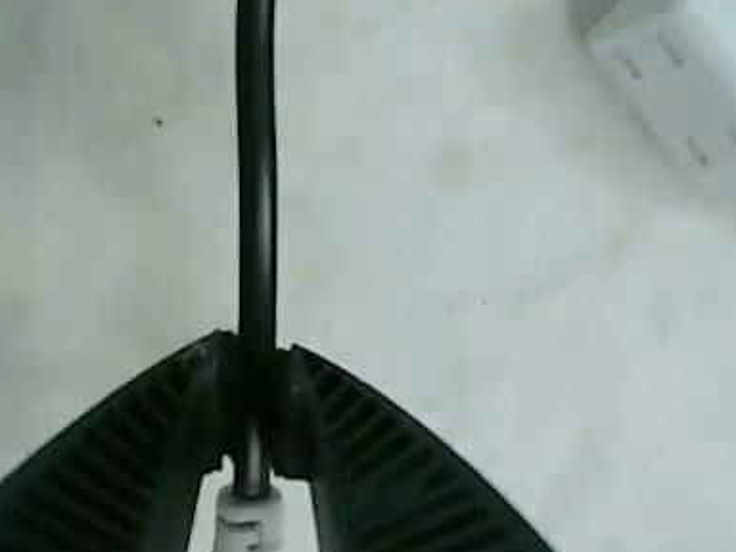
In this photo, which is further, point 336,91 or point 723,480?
point 723,480

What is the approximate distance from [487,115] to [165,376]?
3.75 inches

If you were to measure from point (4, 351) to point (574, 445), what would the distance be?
0.400 ft

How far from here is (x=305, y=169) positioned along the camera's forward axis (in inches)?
6.97

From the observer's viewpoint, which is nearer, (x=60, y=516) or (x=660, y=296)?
(x=60, y=516)

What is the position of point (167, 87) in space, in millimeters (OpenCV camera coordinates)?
(-40, -38, 171)

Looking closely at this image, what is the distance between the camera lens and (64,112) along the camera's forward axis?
168 mm

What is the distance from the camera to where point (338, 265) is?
0.591ft

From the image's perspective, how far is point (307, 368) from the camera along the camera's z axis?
0.413 ft

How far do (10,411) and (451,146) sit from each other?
106 mm

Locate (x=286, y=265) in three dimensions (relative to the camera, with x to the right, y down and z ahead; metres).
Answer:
(-0.017, -0.002, 0.178)

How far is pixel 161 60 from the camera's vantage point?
17.0cm

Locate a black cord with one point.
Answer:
(250, 87)

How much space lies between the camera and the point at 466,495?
100 mm

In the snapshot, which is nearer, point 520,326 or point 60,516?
point 60,516

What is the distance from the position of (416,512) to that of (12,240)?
0.362 feet

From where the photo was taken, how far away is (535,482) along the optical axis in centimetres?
19.2

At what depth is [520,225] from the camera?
185mm
